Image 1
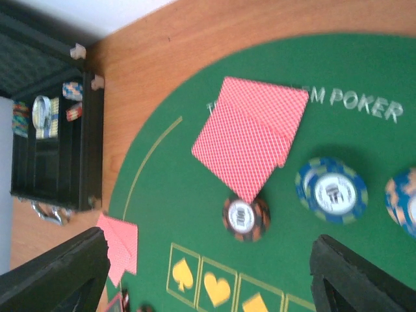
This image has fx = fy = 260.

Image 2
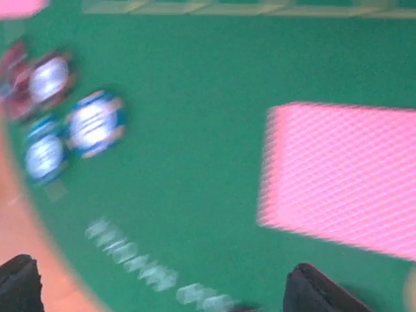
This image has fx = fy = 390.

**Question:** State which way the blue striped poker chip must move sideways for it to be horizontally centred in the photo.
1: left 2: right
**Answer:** 2

